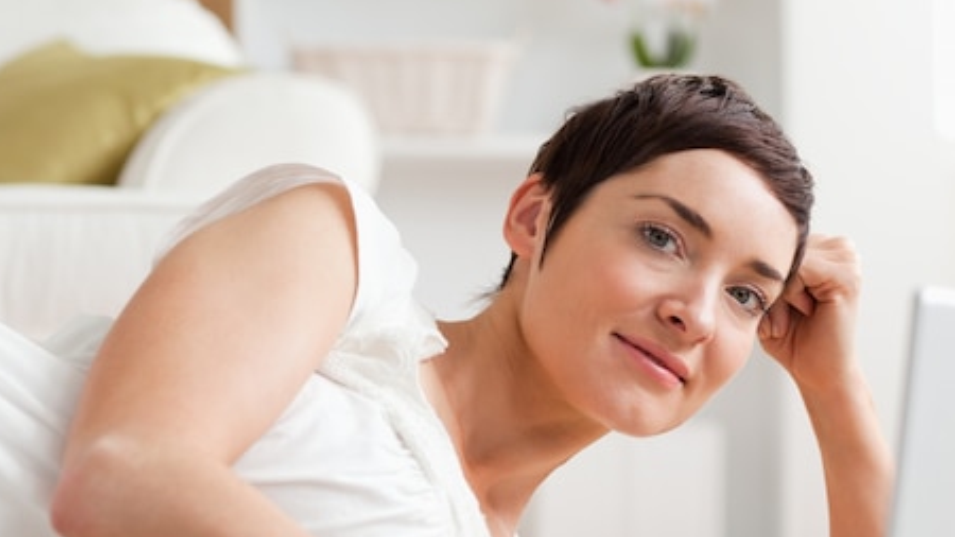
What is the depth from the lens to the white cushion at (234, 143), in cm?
261.3
